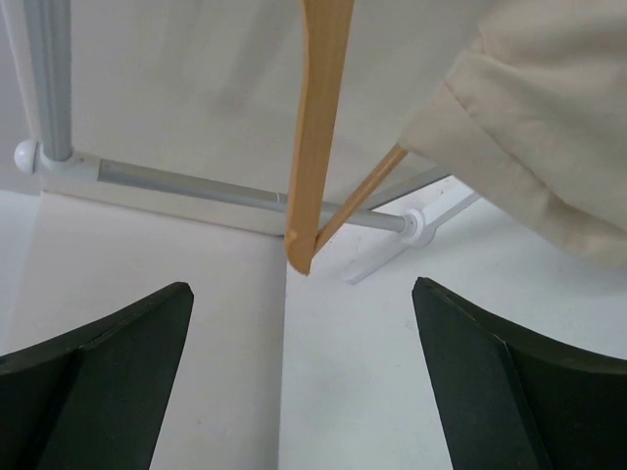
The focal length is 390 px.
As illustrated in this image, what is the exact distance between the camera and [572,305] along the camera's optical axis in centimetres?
39.4

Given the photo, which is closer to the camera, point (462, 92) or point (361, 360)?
point (462, 92)

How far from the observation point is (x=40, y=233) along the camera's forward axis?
2.527 ft

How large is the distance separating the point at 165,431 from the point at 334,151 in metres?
0.69

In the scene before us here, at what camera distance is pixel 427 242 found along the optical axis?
0.57 m

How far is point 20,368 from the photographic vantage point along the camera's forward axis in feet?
0.23

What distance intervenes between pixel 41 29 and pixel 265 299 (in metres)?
0.84

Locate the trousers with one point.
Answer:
(539,108)

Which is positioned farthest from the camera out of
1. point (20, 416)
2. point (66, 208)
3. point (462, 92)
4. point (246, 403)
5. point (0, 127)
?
point (246, 403)

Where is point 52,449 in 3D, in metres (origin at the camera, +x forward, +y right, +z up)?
(0.072, -0.049, -0.040)

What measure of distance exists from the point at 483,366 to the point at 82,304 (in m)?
0.87

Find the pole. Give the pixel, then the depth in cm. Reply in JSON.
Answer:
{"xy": [50, 78], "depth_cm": 23.1}

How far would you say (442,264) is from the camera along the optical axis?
0.55 m

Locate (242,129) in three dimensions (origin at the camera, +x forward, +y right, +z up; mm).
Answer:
(524, -99, 147)

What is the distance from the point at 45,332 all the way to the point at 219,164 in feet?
1.60

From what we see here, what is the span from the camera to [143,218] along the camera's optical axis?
34.78 inches

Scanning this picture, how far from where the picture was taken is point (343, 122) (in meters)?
0.49

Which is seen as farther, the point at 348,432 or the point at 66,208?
the point at 66,208

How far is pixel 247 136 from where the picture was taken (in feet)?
1.77
